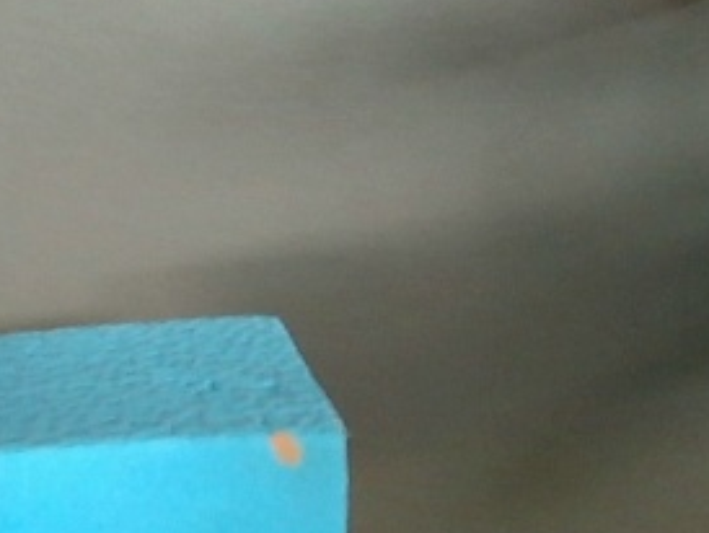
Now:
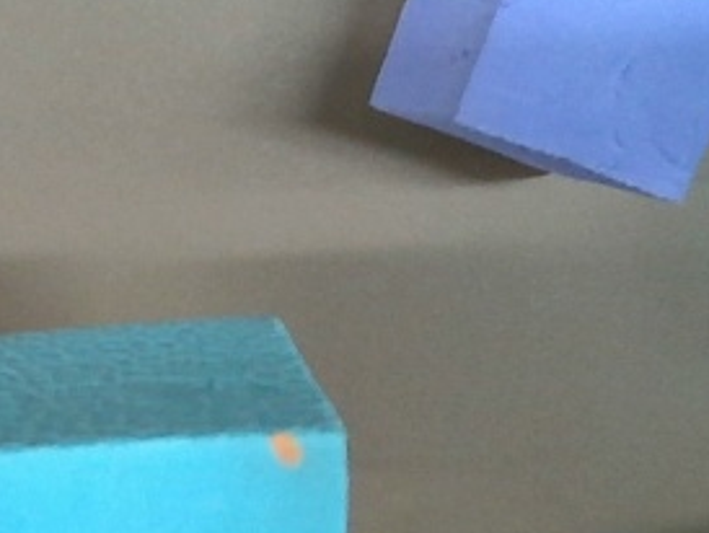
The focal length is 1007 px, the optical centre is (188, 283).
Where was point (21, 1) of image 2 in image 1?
out of view
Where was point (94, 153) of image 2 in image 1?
out of view
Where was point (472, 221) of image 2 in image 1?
out of view
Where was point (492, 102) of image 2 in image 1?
out of view
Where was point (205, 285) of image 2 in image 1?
out of view
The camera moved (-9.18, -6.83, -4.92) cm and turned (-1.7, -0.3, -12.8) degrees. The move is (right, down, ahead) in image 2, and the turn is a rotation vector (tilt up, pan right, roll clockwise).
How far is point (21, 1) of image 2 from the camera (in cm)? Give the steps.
Same point in image 1: out of view, so can't triangulate
Depth ≈ 25.2 cm
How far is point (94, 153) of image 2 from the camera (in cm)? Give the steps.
Same point in image 1: out of view, so can't triangulate
Depth ≈ 26.4 cm
